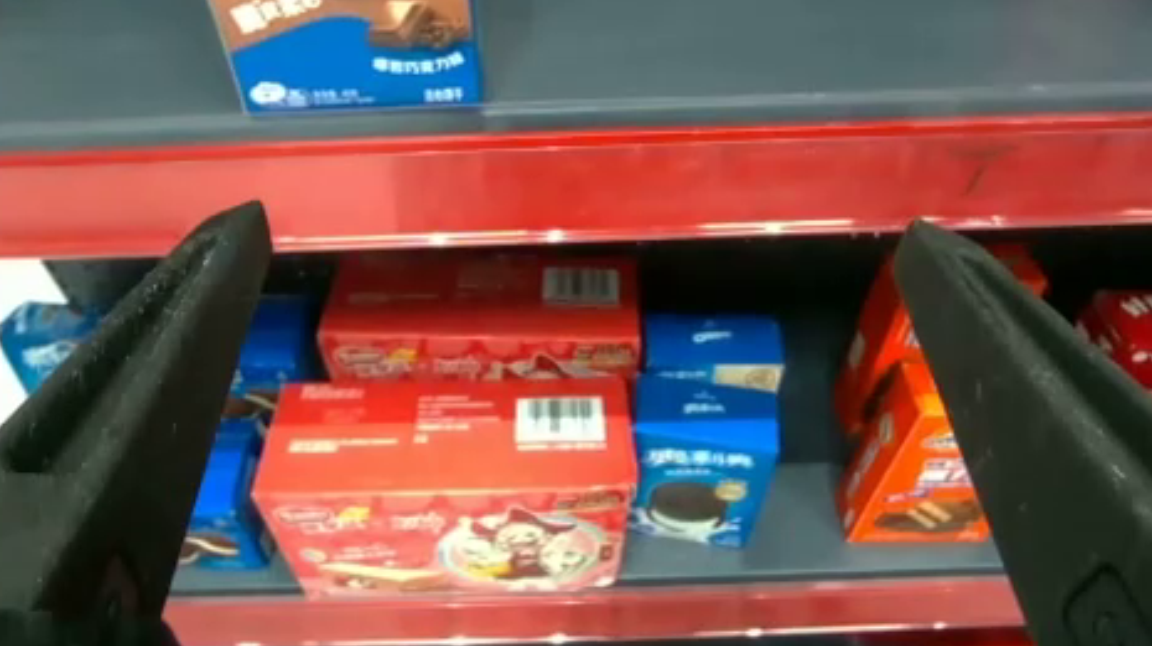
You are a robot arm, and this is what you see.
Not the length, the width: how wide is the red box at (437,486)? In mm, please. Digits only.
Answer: 157
